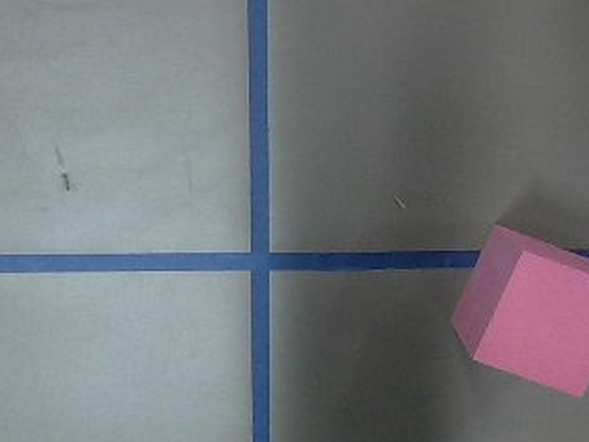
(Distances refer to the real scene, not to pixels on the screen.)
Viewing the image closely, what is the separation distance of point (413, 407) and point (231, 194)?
0.516 ft

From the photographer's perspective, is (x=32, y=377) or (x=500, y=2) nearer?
(x=500, y=2)

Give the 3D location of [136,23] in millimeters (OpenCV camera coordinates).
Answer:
(-79, -98, 442)

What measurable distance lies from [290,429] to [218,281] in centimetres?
9.5

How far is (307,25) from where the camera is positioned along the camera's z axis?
1.452 feet

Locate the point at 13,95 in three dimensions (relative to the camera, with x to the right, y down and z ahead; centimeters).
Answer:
(-14.2, -6.3, 44.8)

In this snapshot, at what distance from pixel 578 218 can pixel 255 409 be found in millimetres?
205

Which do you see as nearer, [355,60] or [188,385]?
[355,60]

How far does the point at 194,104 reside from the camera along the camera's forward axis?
1.477ft

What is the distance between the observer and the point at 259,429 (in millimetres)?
485

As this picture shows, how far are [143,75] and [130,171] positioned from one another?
50mm

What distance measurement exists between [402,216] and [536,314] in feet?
0.299

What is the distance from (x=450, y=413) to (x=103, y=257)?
0.211m

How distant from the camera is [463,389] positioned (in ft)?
1.578

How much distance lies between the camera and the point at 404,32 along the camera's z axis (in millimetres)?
443

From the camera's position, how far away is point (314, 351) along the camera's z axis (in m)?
0.476

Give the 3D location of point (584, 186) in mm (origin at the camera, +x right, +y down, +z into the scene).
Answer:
(153, -18, 459)

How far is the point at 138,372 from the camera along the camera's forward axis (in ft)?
1.567

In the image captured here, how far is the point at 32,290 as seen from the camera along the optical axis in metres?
0.469

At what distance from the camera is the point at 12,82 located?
1.467 ft
